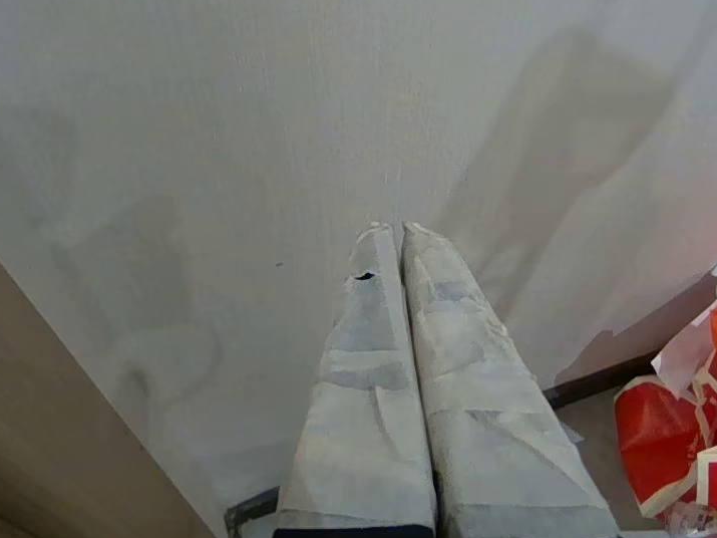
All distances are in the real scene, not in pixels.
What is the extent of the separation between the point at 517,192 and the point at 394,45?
0.161 meters

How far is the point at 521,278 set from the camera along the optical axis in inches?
20.65

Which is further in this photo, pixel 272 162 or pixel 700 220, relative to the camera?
pixel 700 220

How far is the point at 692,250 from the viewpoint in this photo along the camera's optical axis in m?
0.600

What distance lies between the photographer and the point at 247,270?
392mm

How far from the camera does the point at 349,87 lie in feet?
1.034

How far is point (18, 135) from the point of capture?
270 millimetres

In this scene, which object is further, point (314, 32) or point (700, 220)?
point (700, 220)

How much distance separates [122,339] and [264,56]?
20.7cm

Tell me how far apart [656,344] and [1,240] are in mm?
712

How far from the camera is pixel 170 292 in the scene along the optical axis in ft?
1.254

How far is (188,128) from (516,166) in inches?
8.16

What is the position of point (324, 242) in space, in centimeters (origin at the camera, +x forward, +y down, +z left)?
(39.9, -1.6, 2.1)

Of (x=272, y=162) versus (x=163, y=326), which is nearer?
(x=272, y=162)

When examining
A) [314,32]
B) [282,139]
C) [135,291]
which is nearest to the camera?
[314,32]

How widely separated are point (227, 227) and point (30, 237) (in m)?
0.098

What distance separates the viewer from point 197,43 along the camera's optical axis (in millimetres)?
268

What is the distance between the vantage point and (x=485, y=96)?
35.2 cm

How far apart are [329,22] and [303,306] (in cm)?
20.8

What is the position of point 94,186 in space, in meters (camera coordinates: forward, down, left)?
(0.304, -0.039, 0.124)

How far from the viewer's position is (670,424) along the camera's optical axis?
2.314 ft

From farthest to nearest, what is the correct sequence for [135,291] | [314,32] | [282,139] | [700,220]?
[700,220] > [135,291] > [282,139] > [314,32]

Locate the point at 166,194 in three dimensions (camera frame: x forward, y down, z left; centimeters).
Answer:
(32.4, -3.7, 9.5)
